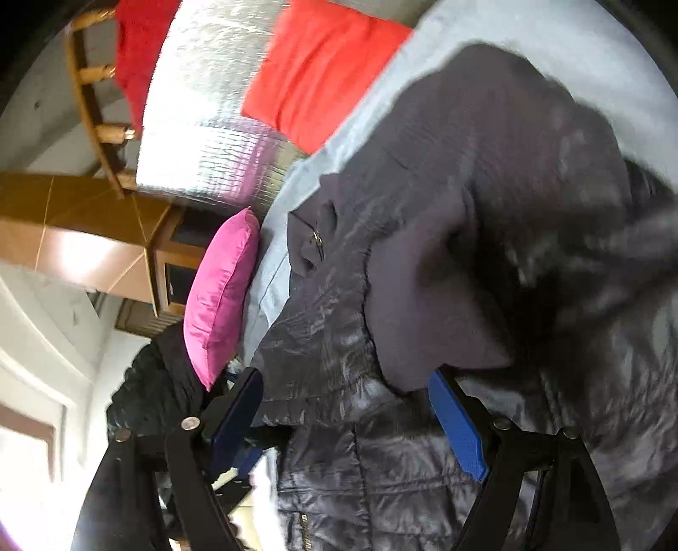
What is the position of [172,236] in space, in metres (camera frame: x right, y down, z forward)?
(-0.599, -0.224, 0.766)

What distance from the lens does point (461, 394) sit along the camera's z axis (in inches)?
3.35

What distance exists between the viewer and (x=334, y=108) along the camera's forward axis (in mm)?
428

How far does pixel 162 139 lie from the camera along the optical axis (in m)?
0.56

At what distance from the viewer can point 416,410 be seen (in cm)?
14.5

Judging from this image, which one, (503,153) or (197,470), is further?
(503,153)

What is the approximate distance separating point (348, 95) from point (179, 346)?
795mm

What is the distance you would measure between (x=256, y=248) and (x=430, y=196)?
401 millimetres

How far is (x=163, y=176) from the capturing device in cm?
67.4

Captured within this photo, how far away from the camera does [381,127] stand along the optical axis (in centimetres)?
21.0

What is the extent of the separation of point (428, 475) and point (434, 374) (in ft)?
0.25

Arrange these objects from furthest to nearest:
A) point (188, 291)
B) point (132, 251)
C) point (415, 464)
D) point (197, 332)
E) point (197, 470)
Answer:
point (188, 291) > point (132, 251) > point (197, 332) > point (415, 464) > point (197, 470)

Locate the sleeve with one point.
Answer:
(445, 271)

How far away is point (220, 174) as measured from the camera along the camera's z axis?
0.73 meters

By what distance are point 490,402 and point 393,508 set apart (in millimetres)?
105

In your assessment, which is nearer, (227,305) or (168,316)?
(227,305)

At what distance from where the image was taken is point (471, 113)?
0.11 m

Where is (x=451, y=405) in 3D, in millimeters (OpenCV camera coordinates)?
(39, 38, 84)
